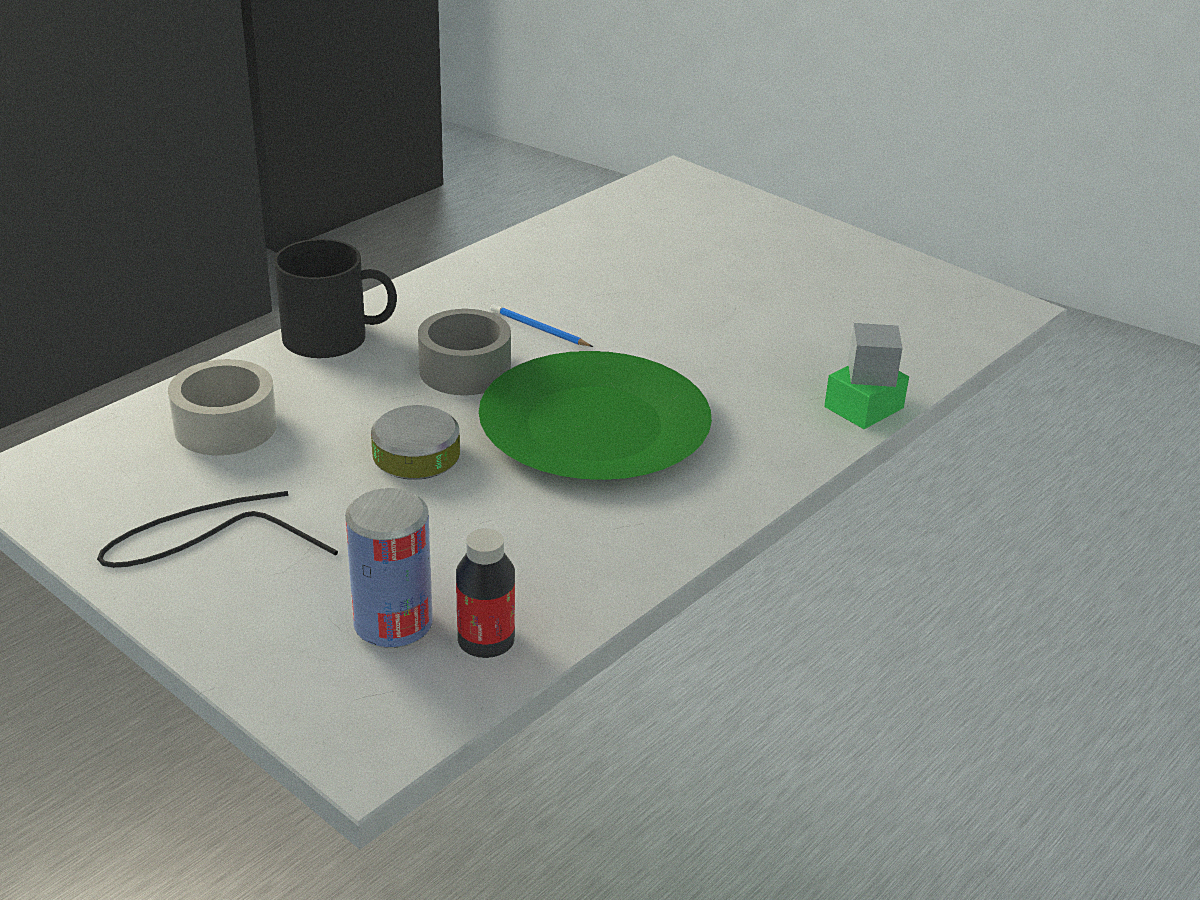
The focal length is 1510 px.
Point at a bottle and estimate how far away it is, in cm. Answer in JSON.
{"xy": [485, 596], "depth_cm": 120.6}
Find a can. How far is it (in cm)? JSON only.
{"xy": [389, 567], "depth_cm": 119.5}
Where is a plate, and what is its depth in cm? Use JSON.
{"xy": [595, 415], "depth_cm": 153.8}
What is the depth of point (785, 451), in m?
1.504
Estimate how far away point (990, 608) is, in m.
2.759
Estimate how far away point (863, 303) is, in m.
1.759
